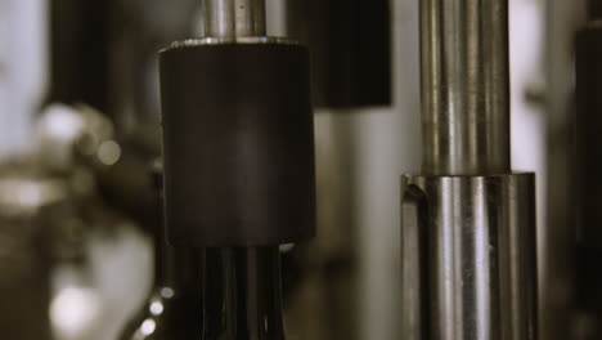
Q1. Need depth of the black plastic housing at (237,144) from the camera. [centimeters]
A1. 44.4 centimeters.

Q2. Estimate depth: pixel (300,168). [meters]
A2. 0.452 meters.

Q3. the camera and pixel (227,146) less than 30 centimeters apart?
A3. No.

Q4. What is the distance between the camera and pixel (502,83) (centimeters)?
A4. 48.5 centimeters.

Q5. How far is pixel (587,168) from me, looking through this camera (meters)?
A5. 0.554 meters.

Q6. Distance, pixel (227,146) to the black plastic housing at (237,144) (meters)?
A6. 0.004 meters.

